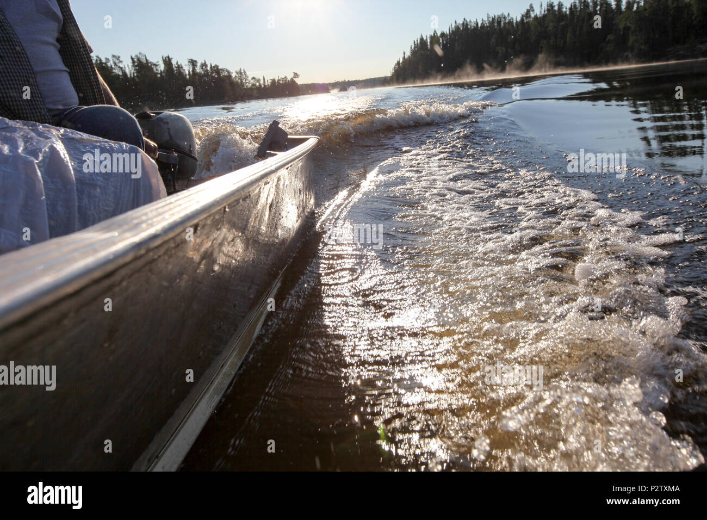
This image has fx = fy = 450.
the outboard motor near <171, 146> z distance from camera: 2.5 m.
greater camera distance (the blue jeans near <103, 123>, the surface at <587, 431>): The blue jeans near <103, 123>.
distance the outboard motor near <171, 146> to the blue jeans near <103, 123>: 0.7 m.
the surface at <69, 419> camera depth: 0.9 m.
the surface at <522, 390> depth value: 1.6 m.
distance camera to the surface at <228, 437>: 1.5 m.
